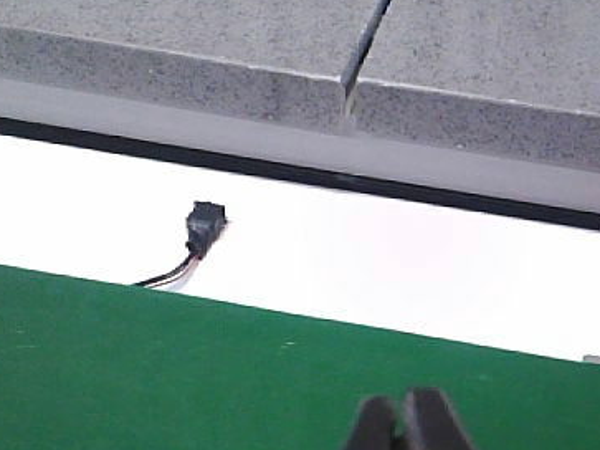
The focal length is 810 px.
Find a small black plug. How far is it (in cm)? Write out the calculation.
Location: (207, 220)
Endpoints: (189, 250), (215, 204)
Span in the image = √((215 - 189)² + (250 - 204)²) = 53 px
Real span ≈ 3.5 cm
Depth = focal length · real span / span in the image = 810 · 3.5 / 53 = 53.5 cm
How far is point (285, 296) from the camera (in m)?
0.487
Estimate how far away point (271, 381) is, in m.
0.356
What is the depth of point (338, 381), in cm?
35.8
